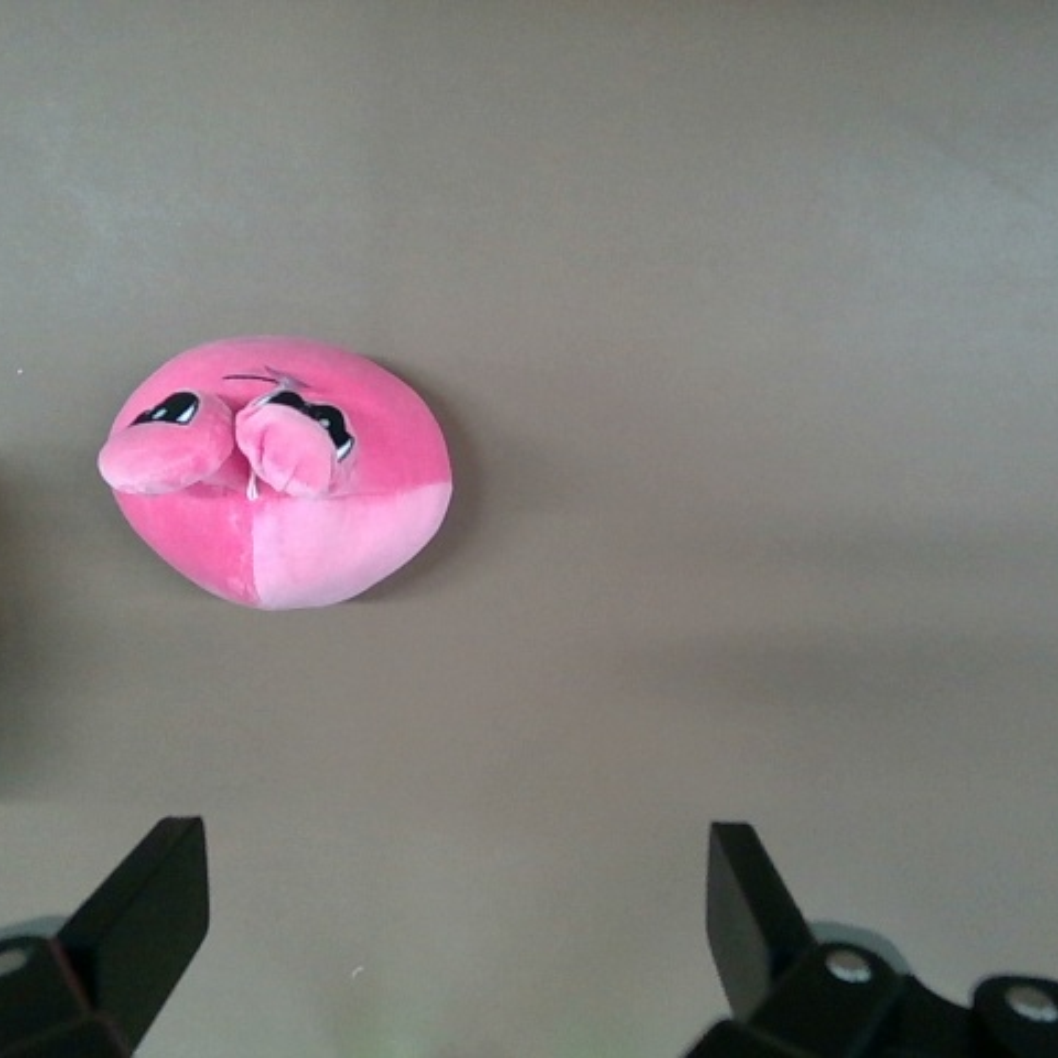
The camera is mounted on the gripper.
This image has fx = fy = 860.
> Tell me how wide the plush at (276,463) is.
Roughly 15.9 centimetres.
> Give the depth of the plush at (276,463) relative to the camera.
Roughly 36.9 centimetres.
